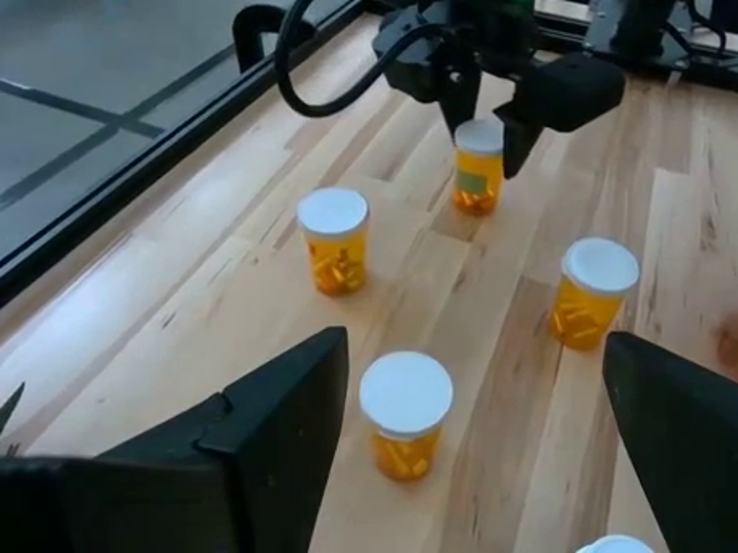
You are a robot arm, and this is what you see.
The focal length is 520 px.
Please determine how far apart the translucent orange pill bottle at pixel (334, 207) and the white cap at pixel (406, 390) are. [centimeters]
roughly 14.0 centimeters
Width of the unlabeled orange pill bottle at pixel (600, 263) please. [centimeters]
Best guess: 3.8 centimeters.
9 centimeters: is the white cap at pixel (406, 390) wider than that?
No
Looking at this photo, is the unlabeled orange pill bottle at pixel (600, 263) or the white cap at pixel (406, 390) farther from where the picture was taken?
I think the unlabeled orange pill bottle.
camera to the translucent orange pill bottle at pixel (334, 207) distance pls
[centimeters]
That's 33.6 centimeters.
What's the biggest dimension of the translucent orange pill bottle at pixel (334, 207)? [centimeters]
Roughly 7.4 centimeters at its longest.
